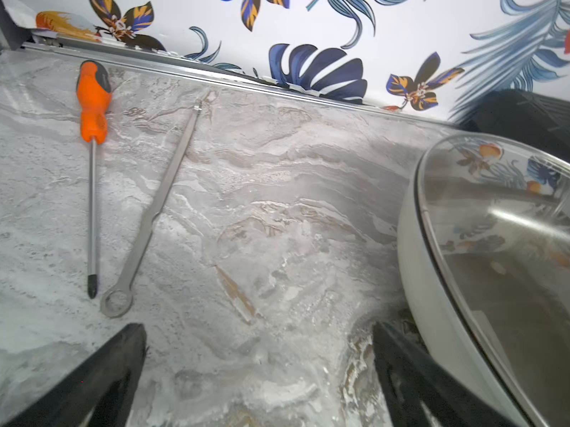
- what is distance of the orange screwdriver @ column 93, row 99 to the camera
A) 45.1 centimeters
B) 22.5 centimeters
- B) 22.5 centimeters
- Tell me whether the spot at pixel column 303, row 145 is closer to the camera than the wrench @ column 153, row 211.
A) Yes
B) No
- B) No
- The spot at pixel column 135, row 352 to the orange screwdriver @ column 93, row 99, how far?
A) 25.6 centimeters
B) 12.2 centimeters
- A) 25.6 centimeters
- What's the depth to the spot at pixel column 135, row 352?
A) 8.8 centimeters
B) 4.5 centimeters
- A) 8.8 centimeters
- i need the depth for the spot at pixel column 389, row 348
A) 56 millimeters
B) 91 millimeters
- B) 91 millimeters
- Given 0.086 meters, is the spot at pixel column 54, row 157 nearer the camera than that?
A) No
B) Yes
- A) No
